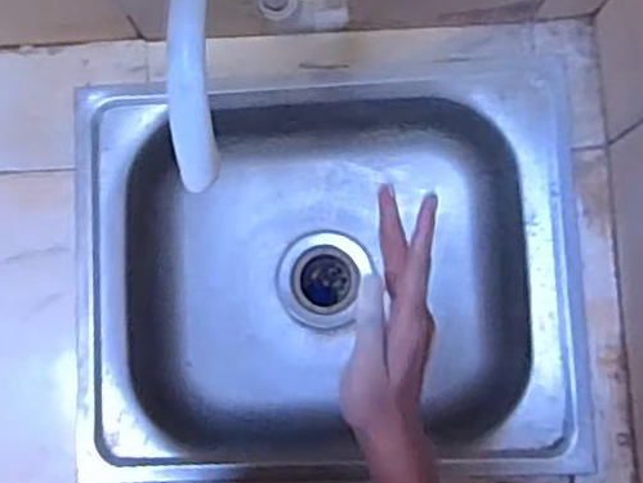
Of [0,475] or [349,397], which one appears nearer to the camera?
[349,397]

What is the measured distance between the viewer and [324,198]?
96.0 cm

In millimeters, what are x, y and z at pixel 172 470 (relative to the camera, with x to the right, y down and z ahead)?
(-152, 233, 812)

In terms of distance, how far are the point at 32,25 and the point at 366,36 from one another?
0.35m

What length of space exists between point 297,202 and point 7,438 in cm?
41.0

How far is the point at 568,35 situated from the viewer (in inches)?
33.41

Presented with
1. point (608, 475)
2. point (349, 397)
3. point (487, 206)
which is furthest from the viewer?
point (487, 206)

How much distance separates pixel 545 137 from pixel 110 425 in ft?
1.72

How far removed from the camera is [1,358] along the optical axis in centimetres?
82.1

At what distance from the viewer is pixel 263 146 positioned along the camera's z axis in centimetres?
94.3

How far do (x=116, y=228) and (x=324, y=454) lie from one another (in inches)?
13.98

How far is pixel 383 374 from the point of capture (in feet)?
1.82

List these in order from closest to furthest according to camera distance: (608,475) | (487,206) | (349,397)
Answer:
(349,397) → (608,475) → (487,206)

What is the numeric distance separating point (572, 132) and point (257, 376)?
43.4 cm

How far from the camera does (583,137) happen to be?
2.732 feet

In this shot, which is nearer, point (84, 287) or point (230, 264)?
point (84, 287)

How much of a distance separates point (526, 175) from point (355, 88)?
0.637 feet

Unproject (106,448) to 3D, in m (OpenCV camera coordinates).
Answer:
(-0.216, 0.208, 0.799)

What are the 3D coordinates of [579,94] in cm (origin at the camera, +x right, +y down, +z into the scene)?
(25.8, -14.7, 83.7)

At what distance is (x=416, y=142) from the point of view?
947 mm

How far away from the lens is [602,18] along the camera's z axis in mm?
829

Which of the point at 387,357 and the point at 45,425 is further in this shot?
the point at 45,425

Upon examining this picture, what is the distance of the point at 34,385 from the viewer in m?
0.82
